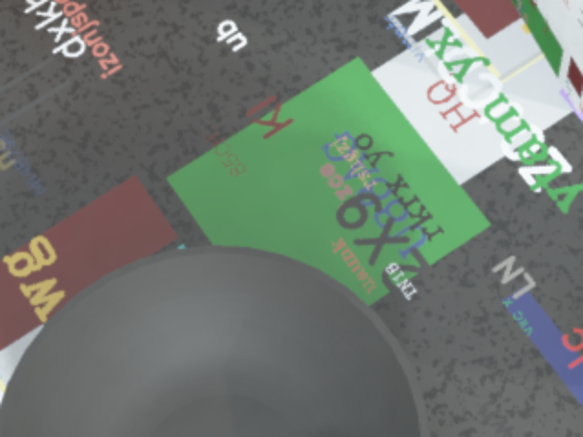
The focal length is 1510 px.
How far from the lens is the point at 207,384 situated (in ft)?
1.789

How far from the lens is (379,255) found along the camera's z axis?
564 mm

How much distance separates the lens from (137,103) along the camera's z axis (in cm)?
59.6

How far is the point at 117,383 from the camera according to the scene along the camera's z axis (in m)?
0.539

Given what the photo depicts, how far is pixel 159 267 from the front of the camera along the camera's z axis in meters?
0.525

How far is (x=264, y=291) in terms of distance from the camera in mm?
531

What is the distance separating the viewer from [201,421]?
0.541 metres
